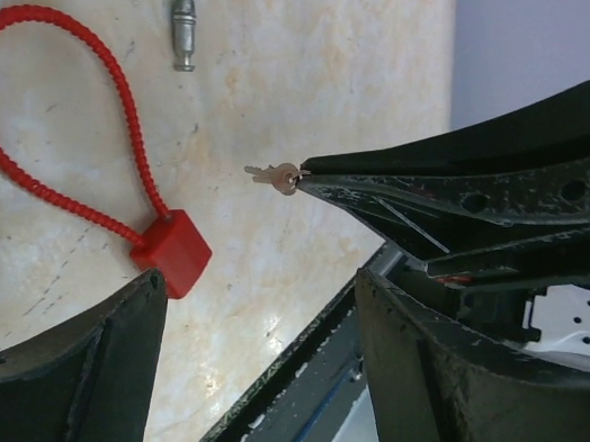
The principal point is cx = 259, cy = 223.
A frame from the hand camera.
### If the gripper had to move its fingertip point to the red lock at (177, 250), what x, y, z displacement in inches along the camera axes (x right, y down, z forward) would that be?
(-1.6, -0.3, 2.4)

### Using the camera's axis convention (x right, y down, z forward), give the vector in inches that goes from the gripper's fingertips to the thin metal key.
(0.4, -1.7, 2.7)

